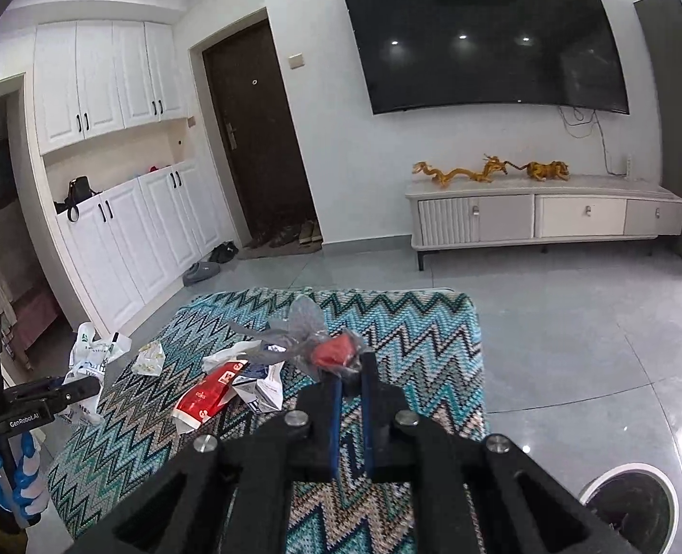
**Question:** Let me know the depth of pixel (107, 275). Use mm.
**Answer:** 1418 millimetres

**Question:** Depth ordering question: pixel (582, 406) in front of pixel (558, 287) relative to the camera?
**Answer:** Yes

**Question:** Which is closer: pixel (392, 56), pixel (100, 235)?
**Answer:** Pixel (392, 56)

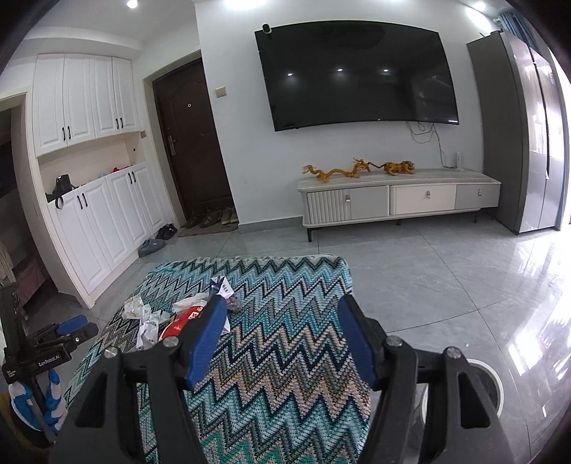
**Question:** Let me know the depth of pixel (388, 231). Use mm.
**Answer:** 1520 millimetres

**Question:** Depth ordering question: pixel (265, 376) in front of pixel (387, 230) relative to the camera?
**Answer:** Yes

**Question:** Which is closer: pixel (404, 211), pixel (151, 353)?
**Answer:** Pixel (151, 353)

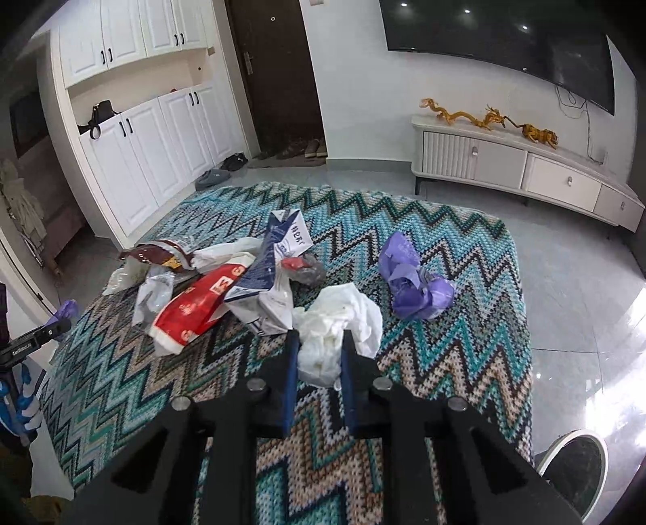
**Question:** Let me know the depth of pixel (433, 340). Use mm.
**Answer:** 185 millimetres

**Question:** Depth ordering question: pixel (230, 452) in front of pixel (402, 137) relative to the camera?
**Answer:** Yes

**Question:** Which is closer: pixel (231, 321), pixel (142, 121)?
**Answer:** Pixel (231, 321)

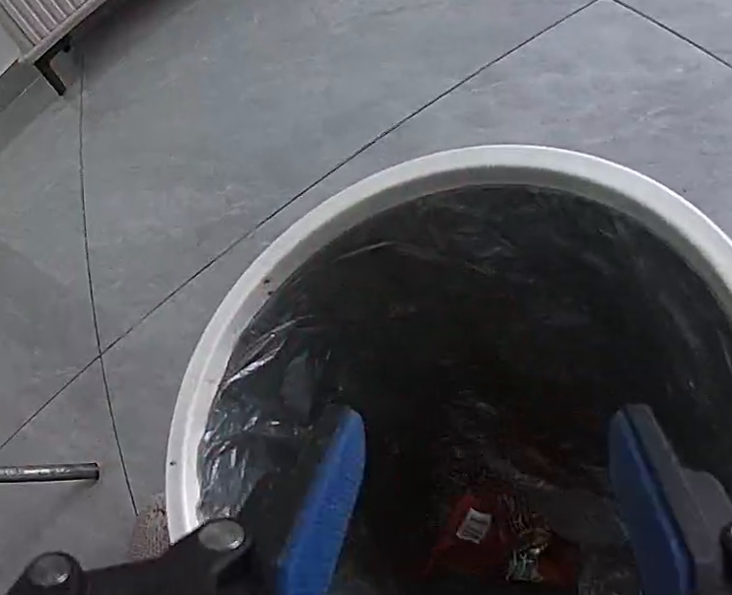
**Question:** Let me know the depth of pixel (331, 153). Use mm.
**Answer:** 706 millimetres

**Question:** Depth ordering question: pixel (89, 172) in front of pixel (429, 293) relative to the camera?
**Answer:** No

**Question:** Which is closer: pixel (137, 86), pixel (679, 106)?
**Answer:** Pixel (679, 106)

